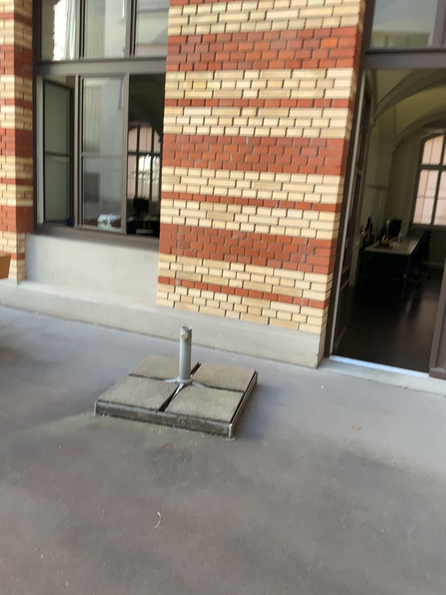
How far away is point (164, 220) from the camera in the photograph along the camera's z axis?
445 cm

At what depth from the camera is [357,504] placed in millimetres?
2324

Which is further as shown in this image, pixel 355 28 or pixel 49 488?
pixel 355 28

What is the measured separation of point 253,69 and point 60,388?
2.82 meters

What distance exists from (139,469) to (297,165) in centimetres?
259

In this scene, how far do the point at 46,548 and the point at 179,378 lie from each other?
156 centimetres

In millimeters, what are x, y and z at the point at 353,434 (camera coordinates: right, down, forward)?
(780, 839, 2994)

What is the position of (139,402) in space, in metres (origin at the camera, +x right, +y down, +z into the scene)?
(-0.52, 0.66, 3.06)

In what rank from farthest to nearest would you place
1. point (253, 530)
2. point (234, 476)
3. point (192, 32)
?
point (192, 32) → point (234, 476) → point (253, 530)

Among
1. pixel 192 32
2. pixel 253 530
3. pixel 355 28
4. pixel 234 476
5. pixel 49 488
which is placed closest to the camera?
pixel 253 530

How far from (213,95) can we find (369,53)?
1244 mm

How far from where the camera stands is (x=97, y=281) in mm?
4984

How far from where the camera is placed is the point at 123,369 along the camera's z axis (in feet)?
12.5

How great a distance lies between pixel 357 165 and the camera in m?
4.07

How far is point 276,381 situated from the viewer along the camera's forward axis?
12.3ft

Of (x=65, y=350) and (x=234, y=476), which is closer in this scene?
(x=234, y=476)

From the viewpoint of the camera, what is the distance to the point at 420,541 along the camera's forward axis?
211 cm

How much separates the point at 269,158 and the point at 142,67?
1.64 metres

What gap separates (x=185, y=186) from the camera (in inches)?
170

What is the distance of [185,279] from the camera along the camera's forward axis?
4473mm

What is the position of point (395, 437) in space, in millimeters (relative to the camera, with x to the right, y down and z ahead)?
(1033, 853, 2994)

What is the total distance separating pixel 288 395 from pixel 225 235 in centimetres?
150

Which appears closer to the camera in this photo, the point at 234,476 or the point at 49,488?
the point at 49,488
